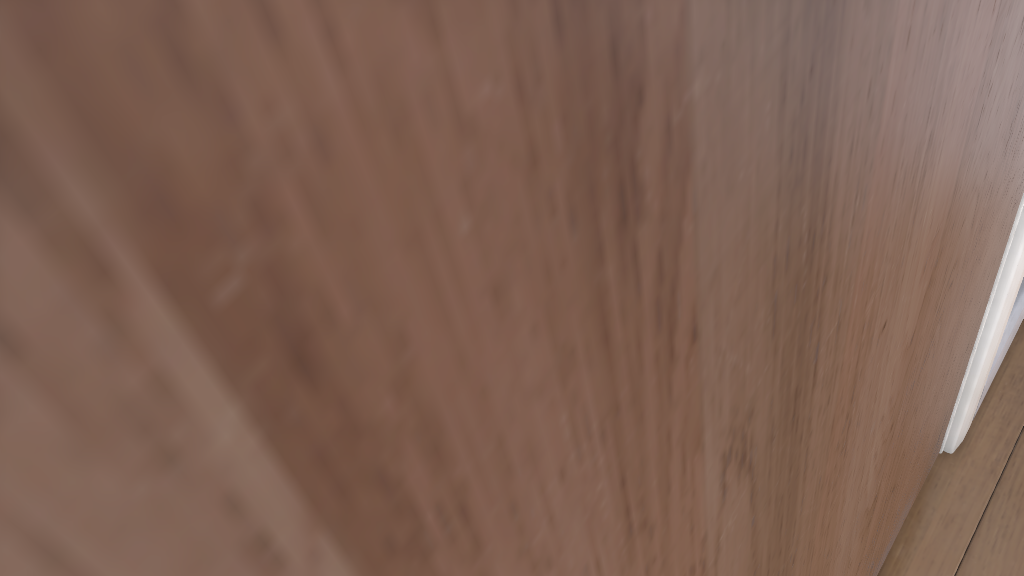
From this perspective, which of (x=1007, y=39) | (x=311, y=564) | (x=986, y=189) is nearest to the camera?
(x=311, y=564)

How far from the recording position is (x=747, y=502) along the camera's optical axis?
14.93 inches

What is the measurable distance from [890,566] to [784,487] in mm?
727

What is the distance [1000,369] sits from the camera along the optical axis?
3.908 feet

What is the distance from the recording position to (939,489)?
3.631 ft

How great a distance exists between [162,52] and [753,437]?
11.46 inches

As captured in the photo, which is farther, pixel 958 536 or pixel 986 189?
pixel 958 536

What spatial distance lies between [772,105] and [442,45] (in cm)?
13.2

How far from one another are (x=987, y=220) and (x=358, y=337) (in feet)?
2.12

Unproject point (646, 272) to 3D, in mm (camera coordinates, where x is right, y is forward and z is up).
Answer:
(29, 210, 3)

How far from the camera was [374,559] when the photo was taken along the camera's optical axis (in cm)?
16.1

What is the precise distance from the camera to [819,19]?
0.24 m

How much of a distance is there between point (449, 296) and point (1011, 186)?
68.7cm

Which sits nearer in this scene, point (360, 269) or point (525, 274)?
point (360, 269)

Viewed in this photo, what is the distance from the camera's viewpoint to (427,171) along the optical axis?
5.25 inches

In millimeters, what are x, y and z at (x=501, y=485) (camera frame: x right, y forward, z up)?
(-2, 190, -38)

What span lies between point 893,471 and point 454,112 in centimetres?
74.4

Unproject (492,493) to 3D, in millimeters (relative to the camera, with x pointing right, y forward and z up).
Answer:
(-4, 188, -40)

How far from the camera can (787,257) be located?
0.30 meters

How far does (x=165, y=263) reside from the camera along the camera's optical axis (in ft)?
0.34

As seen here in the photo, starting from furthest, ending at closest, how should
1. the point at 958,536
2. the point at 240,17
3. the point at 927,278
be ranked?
the point at 958,536, the point at 927,278, the point at 240,17

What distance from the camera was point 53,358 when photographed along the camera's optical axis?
0.313 ft

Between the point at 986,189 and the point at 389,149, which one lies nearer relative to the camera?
the point at 389,149
